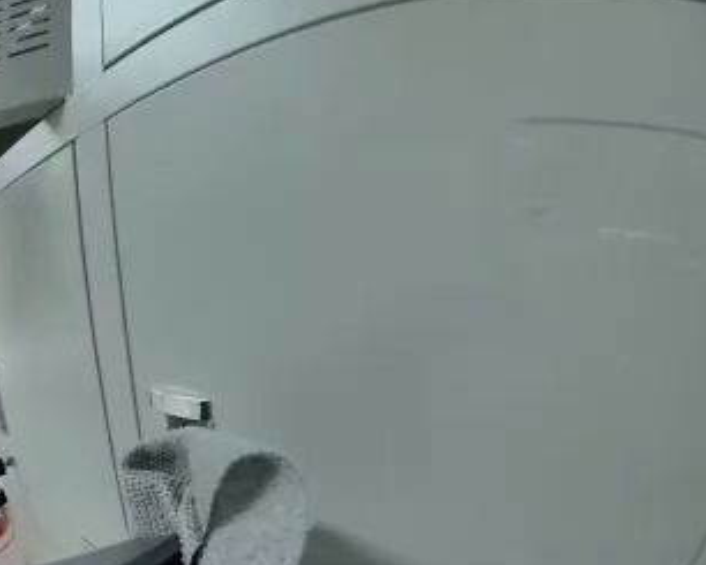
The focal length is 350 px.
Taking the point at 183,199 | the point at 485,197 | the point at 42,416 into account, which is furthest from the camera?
the point at 42,416

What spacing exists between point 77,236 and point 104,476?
0.537ft

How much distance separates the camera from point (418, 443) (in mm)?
119

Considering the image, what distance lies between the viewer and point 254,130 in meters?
0.129

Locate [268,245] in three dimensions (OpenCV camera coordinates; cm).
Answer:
(-3.0, -1.4, 13.0)

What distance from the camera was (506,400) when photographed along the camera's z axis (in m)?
0.111

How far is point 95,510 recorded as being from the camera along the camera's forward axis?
17.5cm

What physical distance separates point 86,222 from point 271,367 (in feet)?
0.442

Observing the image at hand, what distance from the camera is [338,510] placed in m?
0.127

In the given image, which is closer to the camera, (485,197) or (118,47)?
(485,197)

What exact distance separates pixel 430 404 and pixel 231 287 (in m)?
0.086

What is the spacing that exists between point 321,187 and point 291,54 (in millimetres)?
52

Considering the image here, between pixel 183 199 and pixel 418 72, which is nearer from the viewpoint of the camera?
pixel 418 72

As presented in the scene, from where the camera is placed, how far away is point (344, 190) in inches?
4.80

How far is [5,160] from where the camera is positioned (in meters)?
0.179

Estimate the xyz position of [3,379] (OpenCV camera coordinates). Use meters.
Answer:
(-0.317, 0.079, 0.205)

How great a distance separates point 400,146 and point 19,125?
10.65 inches

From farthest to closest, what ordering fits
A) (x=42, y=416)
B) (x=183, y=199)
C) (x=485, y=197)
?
1. (x=42, y=416)
2. (x=183, y=199)
3. (x=485, y=197)

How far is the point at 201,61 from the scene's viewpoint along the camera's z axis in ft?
0.434

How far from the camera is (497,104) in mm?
109

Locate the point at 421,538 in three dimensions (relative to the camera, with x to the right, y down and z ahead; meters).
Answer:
(0.033, 0.094, 0.118)

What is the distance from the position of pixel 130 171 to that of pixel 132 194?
0.012 m

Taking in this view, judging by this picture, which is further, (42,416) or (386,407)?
(42,416)
